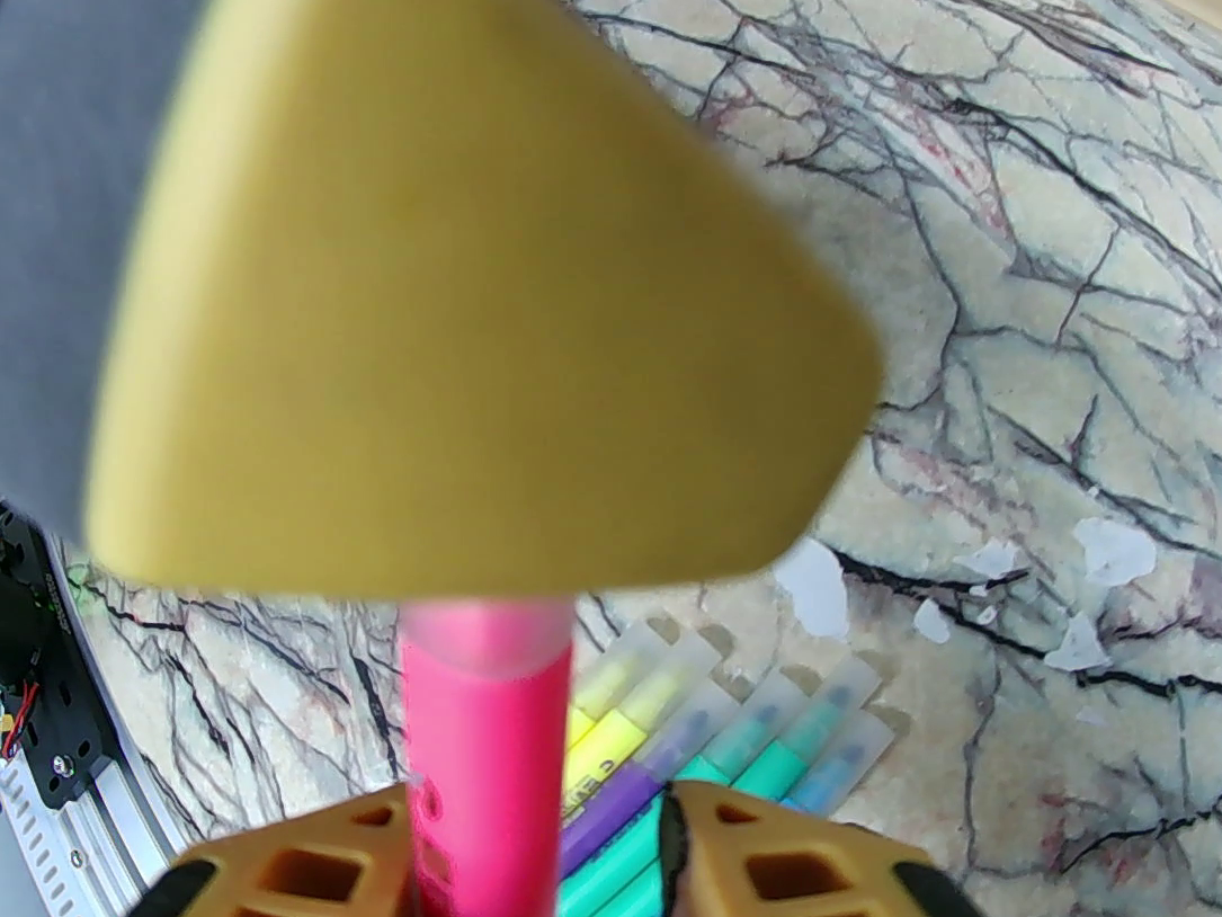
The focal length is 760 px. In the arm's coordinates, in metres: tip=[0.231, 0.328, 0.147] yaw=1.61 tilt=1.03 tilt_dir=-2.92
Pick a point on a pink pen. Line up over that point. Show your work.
Pink pen: pixel (478, 848)
Where the gripper would land: (576, 756)
Offset right in the image ≈ -0.002 m
Offset up in the image ≈ -0.011 m
Image right, in the arm's axes = (cos(yaw), sin(yaw)) = (cos(1.61), sin(1.61)) = (-0.039, 0.999)
Image up, in the arm's axes = (-sin(yaw), cos(yaw)) = (-0.999, -0.039)
Move = offset right × image right + offset up × image up = -0.002 × (-0.039, 0.999) + (-0.011) × (-0.999, -0.039) = (0.011, -0.002) m
Goal = tip + move = (0.231, 0.328) + (0.011, -0.002) = (0.242, 0.326) m
Distance to move = √(0.011² + (-0.002)²) = 0.011 m
Lined up before the move (within 0.02 m)? 0.011 < 0.02, so yes
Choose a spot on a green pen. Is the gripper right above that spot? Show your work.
Green pen: pixel (778, 700)
Where the gripper would land: (576, 756)
Offset right in the image ≈ 0.025 m
Offset up in the image ≈ 0.017 m
Image right, in the arm's axes = (cos(yaw), sin(yaw)) = (cos(1.61), sin(1.61)) = (-0.039, 0.999)
Image up, in the arm's axes = (-sin(yaw), cos(yaw)) = (-0.999, -0.039)
Move = offset right × image right + offset up × image up = 0.025 × (-0.039, 0.999) + 0.017 × (-0.999, -0.039) = (-0.018, 0.024) m
Goal = tip + move = (0.231, 0.328) + (-0.018, 0.024) = (0.213, 0.352) m
Distance to move = √((-0.018)² + 0.024²) = 0.030 m
Lined up (within 0.02 m)? 0.030 ≥ 0.02, so no
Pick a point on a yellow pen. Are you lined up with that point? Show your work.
Yellow pen: pixel (613, 740)
Where the gripper would land: (576, 756)
Offset right in the image ≈ -0.028 m (measured parallel to the ground, though from here the point appears right of the landing spot)
Offset up in the image ≈ 0.009 m
Image right, in the arm's axes = (cos(yaw), sin(yaw)) = (cos(1.61), sin(1.61)) = (-0.039, 0.999)
Image up, in the arm's axes = (-sin(yaw), cos(yaw)) = (-0.999, -0.039)
Move = offset right × image right + offset up × image up = -0.028 × (-0.039, 0.999) + 0.009 × (-0.999, -0.039) = (-0.008, -0.028) m
Goal = tip + move = (0.231, 0.328) + (-0.008, -0.028) = (0.223, 0.300) m
Distance to move = √((-0.008)² + (-0.028)²) = 0.029 m
Lined up (within 0.02 m)? 0.029 ≥ 0.02, so no
